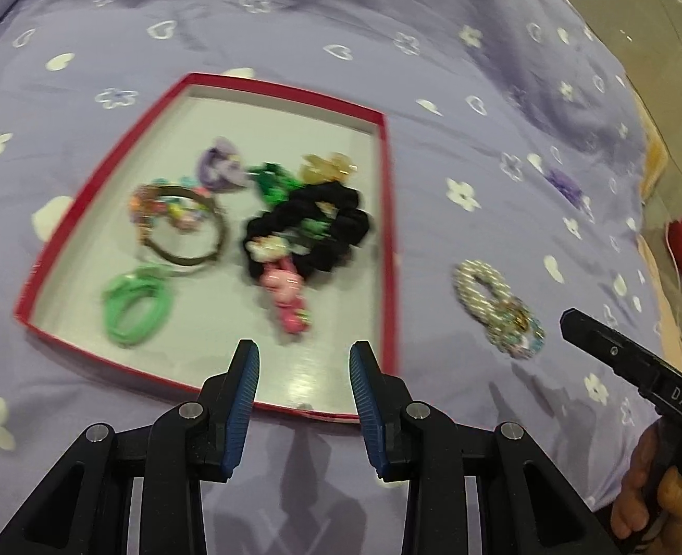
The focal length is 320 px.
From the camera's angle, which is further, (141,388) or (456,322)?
(456,322)

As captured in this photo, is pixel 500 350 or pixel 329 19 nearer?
pixel 500 350

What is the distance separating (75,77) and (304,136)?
0.916ft

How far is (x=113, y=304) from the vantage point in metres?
0.149

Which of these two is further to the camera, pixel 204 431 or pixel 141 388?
pixel 141 388

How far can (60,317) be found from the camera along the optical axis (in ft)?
0.452

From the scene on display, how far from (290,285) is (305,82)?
0.276 meters

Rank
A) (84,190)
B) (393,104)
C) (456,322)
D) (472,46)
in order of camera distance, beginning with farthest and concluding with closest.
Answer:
(472,46) → (393,104) → (456,322) → (84,190)

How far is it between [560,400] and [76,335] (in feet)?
1.205

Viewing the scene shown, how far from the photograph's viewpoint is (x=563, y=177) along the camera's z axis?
0.429 metres

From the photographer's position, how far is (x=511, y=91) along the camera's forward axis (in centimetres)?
48.1

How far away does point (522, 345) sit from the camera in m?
0.241

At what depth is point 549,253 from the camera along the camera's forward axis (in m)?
0.339

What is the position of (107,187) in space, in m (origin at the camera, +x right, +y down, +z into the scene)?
(-0.169, -0.066, 0.184)

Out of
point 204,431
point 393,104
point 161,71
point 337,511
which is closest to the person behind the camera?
point 204,431

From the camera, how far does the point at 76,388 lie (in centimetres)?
12.0

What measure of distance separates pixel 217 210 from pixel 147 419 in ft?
0.462

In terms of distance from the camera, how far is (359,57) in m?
0.370

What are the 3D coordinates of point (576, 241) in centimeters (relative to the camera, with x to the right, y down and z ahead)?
(35.5, -5.0, 38.5)

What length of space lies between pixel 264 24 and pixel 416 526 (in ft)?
1.621

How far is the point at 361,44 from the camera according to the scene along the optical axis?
0.383 meters

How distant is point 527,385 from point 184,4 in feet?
1.907

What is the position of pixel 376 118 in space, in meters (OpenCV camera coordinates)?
(0.040, -0.164, 0.306)
